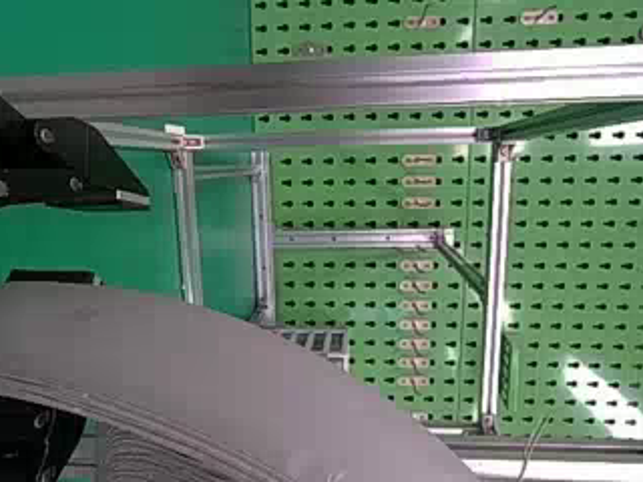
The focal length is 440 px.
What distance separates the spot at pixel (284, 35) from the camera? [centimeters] About 100.4 centimeters
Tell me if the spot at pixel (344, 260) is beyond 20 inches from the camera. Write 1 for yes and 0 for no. 1
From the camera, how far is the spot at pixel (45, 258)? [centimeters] About 34.5 centimeters
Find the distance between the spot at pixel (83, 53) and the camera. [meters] About 0.392 meters
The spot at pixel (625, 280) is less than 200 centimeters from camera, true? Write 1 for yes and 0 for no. 1
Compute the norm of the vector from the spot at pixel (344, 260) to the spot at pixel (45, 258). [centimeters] About 75.3 centimeters
